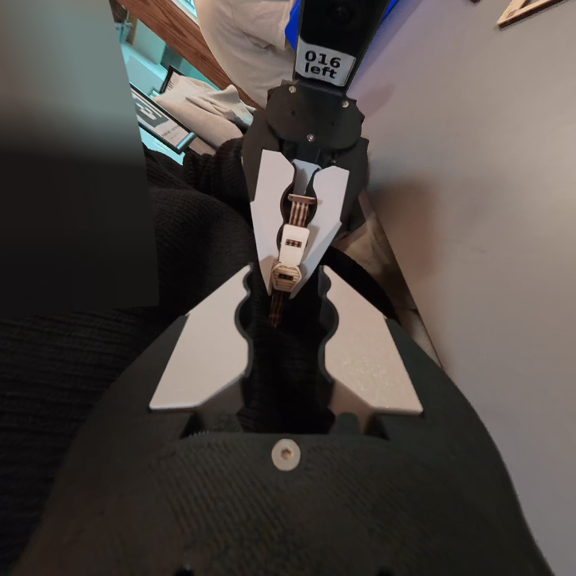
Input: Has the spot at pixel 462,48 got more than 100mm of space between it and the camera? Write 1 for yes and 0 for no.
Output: 1
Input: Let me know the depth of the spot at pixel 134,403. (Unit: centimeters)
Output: About 6cm from the camera.
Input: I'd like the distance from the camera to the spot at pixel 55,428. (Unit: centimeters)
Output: Approximately 11cm.
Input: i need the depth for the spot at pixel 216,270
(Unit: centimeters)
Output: It's roughly 21cm from the lens.
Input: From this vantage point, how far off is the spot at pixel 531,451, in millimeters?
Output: The camera is 77mm from the spot at pixel 531,451.
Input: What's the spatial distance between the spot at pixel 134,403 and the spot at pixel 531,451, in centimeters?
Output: Approximately 12cm.
